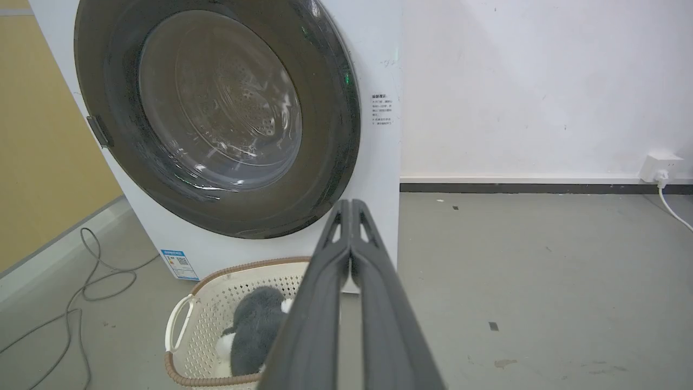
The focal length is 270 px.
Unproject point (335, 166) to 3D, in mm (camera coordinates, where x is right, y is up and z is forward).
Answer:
(-16, 43, 420)

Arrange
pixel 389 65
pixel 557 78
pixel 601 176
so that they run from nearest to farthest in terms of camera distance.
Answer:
pixel 389 65
pixel 557 78
pixel 601 176

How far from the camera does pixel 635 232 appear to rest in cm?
76.3

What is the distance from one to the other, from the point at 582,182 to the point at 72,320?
1.648m

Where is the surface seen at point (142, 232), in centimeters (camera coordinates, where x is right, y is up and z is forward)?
(-78.0, -15.0, 99.4)

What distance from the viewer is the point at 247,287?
60.3 cm

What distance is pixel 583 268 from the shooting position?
67.7 centimetres

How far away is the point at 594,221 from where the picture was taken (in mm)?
820

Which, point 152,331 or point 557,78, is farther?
point 557,78

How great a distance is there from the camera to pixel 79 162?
93.4 centimetres

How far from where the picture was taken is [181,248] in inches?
25.73

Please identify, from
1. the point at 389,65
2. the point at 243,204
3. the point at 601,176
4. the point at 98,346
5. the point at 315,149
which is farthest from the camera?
the point at 601,176

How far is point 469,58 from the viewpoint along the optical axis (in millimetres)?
782

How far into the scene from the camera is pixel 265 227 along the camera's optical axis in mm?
515

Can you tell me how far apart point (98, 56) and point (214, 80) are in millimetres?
173

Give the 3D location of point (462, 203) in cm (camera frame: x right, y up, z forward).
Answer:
(42.9, -4.0, 97.1)

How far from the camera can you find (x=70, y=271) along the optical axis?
840 millimetres

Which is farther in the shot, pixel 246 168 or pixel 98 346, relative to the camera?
pixel 98 346

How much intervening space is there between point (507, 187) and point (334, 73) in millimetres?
884

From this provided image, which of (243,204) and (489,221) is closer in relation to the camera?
(243,204)

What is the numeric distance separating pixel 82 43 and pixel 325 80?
393 millimetres

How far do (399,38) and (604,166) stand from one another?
1.007 metres

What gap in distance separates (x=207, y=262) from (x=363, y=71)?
58.9cm
